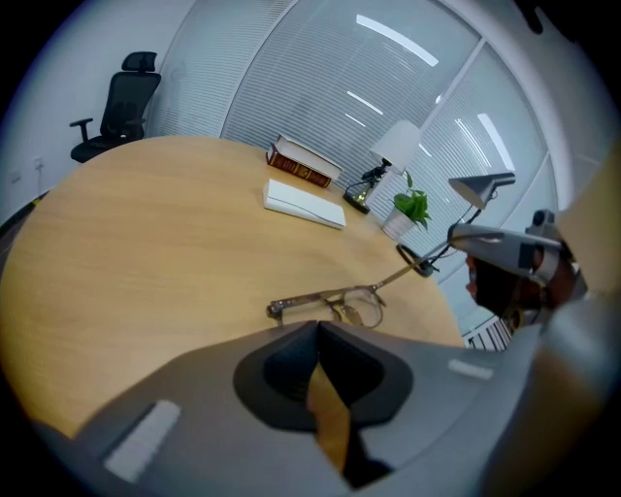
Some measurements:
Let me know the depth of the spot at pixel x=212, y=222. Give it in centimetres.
I'd say 14.2 centimetres.
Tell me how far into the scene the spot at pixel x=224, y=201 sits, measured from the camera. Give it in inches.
7.0 inches.
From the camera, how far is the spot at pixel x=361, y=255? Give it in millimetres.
About 268 millimetres from the camera.
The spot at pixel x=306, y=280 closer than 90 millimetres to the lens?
no
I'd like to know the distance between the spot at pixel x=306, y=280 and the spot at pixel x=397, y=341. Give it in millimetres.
Looks like 108 millimetres.
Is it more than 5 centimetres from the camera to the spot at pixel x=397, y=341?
yes
